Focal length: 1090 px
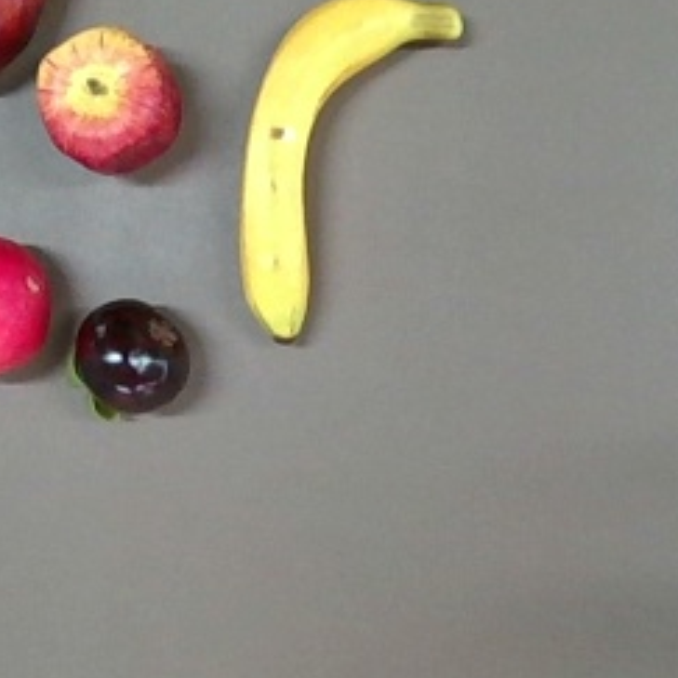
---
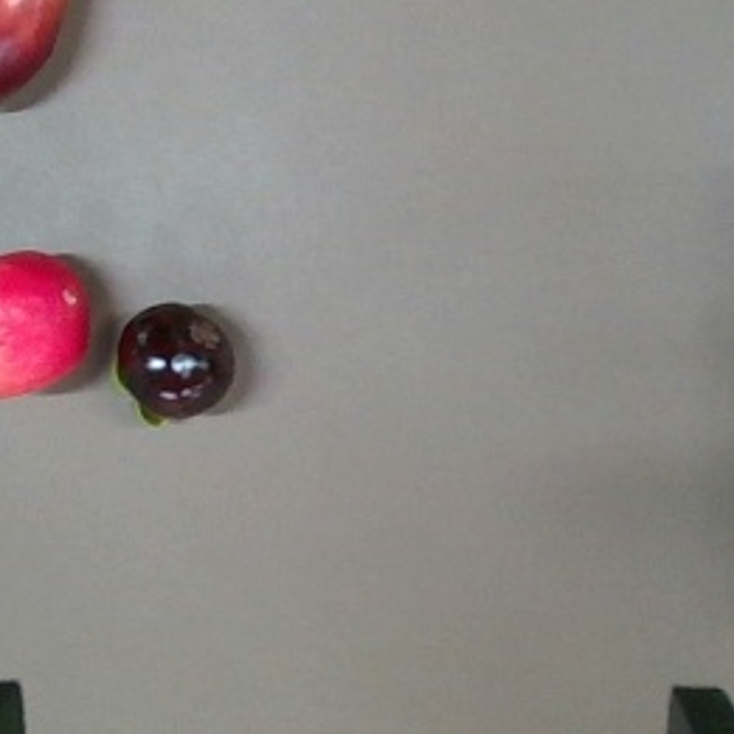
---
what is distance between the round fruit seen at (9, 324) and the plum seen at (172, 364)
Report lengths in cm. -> 8.2
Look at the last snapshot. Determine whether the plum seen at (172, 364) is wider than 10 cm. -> nope
